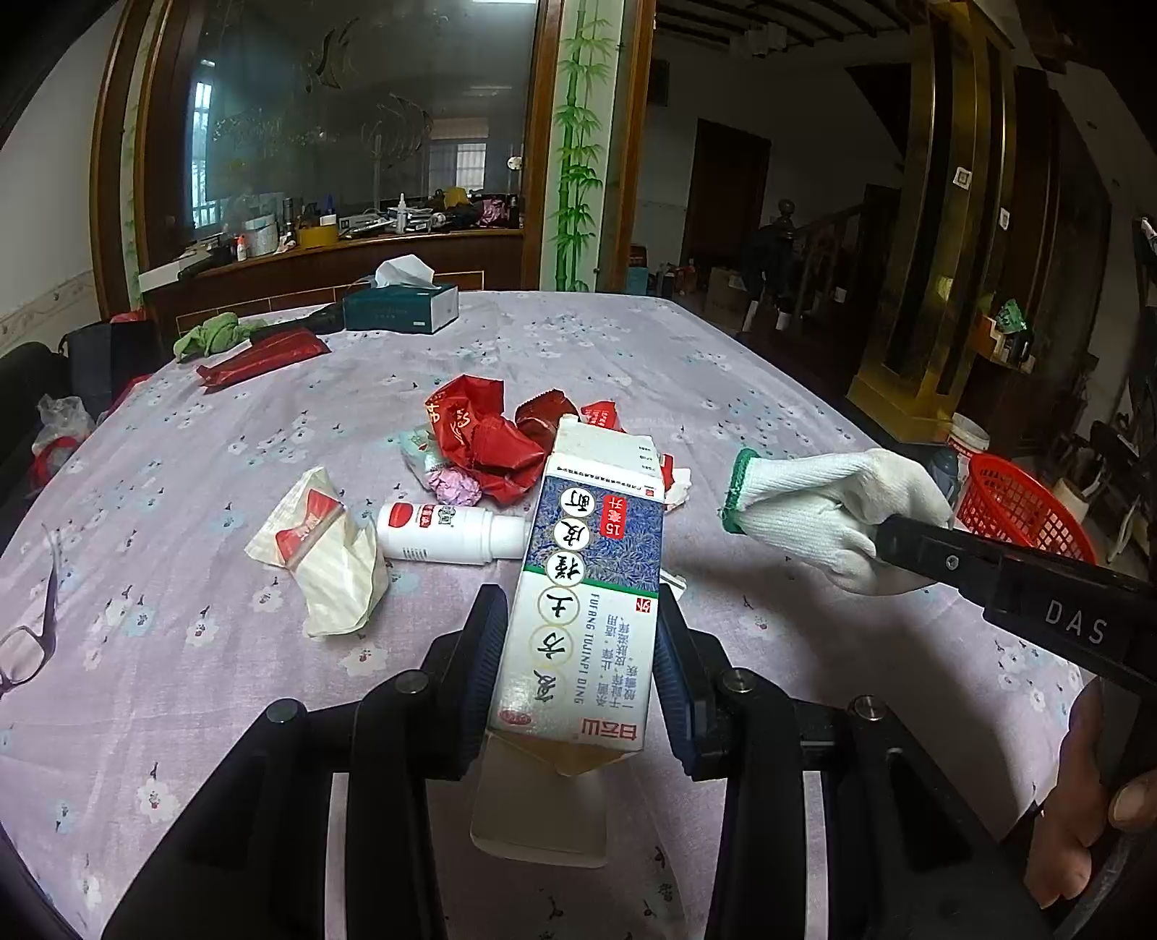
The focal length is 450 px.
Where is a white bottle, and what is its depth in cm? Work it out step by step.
Location: (449, 532)
Opposite edges: (449, 564), (454, 506)
Apparent size = √((454 − 449)² + (564 − 506)²) = 58 px
True size ≈ 3.0 cm
Distance = focal length × true size / apparent size = 450 × 3.0 / 58 = 23.3 cm
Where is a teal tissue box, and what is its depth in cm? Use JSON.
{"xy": [402, 304], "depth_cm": 51.7}
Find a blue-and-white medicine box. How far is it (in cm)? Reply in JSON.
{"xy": [590, 579], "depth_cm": 10.6}
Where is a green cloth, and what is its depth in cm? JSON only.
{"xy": [210, 337], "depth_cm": 46.1}
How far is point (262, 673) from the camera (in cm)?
15.5
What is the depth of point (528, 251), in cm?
108.3
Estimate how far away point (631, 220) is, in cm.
109.2
